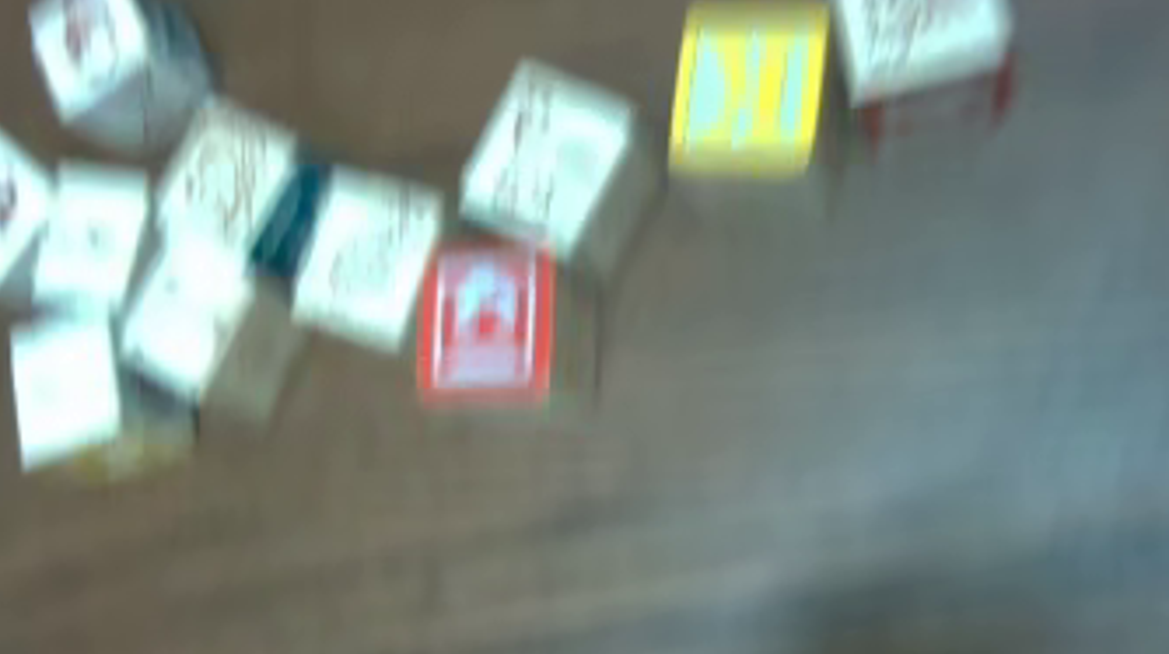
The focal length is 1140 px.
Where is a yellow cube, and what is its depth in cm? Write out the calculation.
Position in the image: (750, 64)
Endpoints: (677, 104), (820, 104)
Size in the image = 820 - 677 = 143 px
Real size ≈ 2.9 cm
Depth = focal length * real size / size in the image = 1140 * 2.9 / 143 = 23.1 cm
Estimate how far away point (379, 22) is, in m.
0.30
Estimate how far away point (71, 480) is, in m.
0.30
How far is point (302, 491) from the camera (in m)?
0.28
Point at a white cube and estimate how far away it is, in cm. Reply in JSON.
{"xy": [113, 33], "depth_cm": 28.6}
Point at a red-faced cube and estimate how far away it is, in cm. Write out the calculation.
Position in the image: (509, 327)
Endpoints: (421, 328), (593, 328)
Size in the image = 593 - 421 = 172 px
Real size ≈ 3.7 cm
Depth = focal length * real size / size in the image = 1140 * 3.7 / 172 = 24.5 cm
